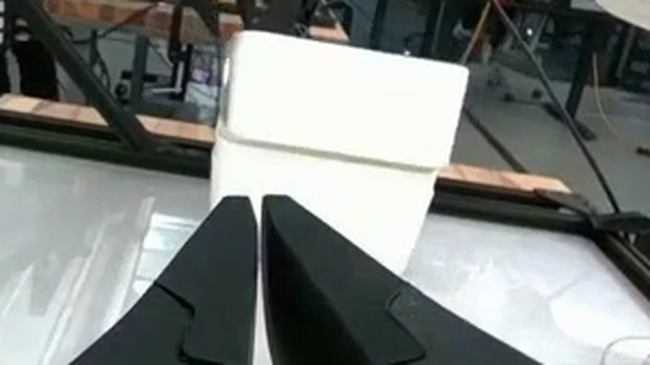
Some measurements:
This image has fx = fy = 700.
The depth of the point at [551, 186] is 91.6 cm.
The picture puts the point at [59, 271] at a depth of 53.9 cm.
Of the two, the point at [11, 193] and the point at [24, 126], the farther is the point at [24, 126].
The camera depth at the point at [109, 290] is 53.0 cm.
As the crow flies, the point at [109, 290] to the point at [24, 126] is 34.6 cm.
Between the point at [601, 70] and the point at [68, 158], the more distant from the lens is the point at [601, 70].
